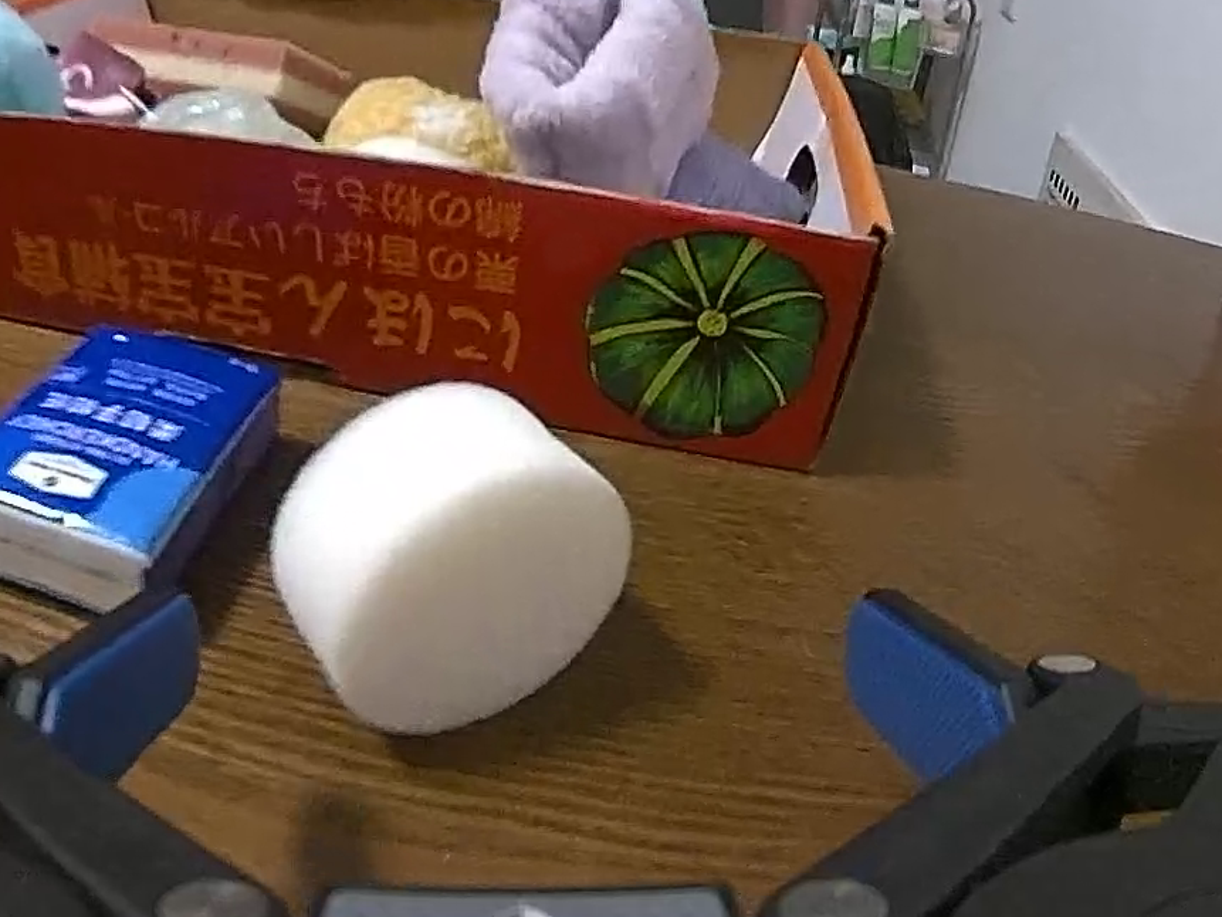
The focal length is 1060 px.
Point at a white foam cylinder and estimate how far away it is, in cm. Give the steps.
Position in the image: (450, 552)
Edges: (325, 675), (559, 440)
Size in pixels = √((559 − 325)² + (675 − 440)²) = 332 px
Actual size ≈ 5.5 cm
Depth = focal length × actual size / size in pixels = 1060 × 5.5 / 332 = 17.6 cm
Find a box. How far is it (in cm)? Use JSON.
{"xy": [102, 476], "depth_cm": 20.3}
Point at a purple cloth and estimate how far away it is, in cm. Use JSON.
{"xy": [599, 71], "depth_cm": 26.3}
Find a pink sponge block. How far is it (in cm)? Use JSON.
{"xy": [182, 58], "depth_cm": 39.6}
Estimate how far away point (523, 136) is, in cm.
26.3
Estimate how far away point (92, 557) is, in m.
0.193
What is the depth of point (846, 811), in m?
0.181
